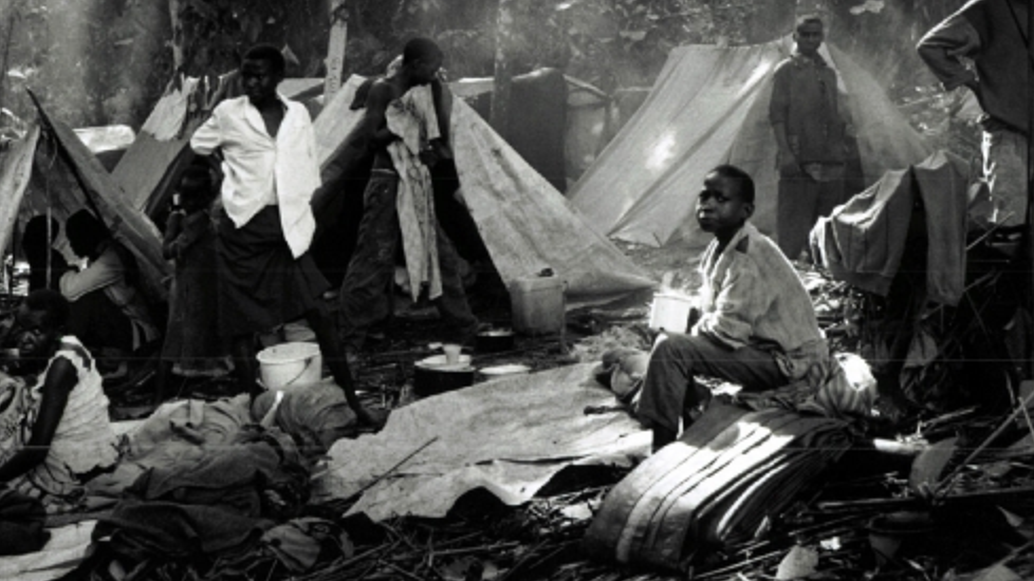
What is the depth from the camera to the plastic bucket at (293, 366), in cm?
505.1
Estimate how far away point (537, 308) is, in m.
6.340
